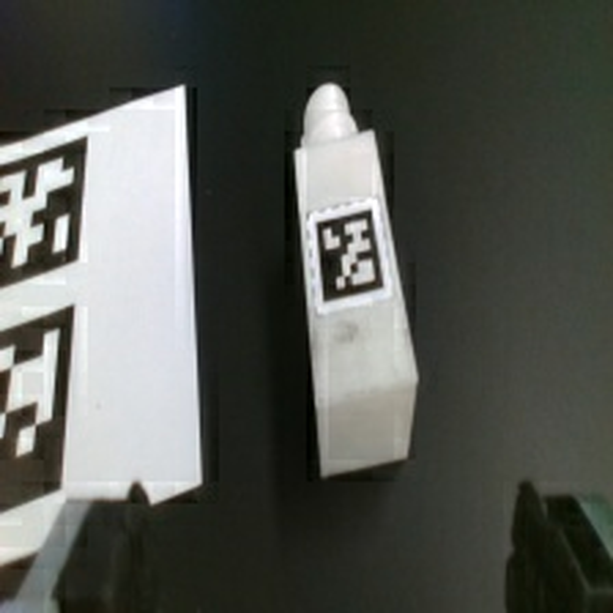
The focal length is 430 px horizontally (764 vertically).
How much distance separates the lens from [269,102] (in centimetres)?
21.8

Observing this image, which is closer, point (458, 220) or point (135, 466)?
point (135, 466)

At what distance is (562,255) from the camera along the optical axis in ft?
0.566

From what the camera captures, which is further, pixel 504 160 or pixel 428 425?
pixel 504 160

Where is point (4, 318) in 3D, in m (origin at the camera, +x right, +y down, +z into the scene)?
(-0.129, 0.004, 0.182)

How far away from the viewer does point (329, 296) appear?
0.450ft

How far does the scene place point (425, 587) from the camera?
134 millimetres

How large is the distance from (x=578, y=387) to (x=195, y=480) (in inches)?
5.35

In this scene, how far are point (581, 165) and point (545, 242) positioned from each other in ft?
0.104

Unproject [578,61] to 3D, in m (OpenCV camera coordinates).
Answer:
(0.130, -0.065, 0.210)

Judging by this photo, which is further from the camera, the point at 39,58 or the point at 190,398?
the point at 39,58

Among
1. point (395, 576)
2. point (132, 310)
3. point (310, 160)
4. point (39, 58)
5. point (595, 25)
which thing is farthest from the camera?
point (39, 58)

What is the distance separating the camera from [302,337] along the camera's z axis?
169 millimetres

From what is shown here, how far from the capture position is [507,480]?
0.471 feet

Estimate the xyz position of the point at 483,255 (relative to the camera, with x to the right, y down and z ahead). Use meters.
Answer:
(0.070, -0.010, 0.176)

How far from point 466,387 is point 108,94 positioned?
19.6 cm

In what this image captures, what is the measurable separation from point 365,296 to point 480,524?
56mm

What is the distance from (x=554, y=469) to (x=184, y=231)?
153 millimetres

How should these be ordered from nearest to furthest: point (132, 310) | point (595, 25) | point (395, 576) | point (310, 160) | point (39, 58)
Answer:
point (395, 576) < point (310, 160) < point (132, 310) < point (595, 25) < point (39, 58)

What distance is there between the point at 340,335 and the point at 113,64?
7.00 inches

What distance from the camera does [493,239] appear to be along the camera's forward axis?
0.583 feet

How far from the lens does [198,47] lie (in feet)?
0.780

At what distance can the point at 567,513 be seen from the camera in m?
0.075
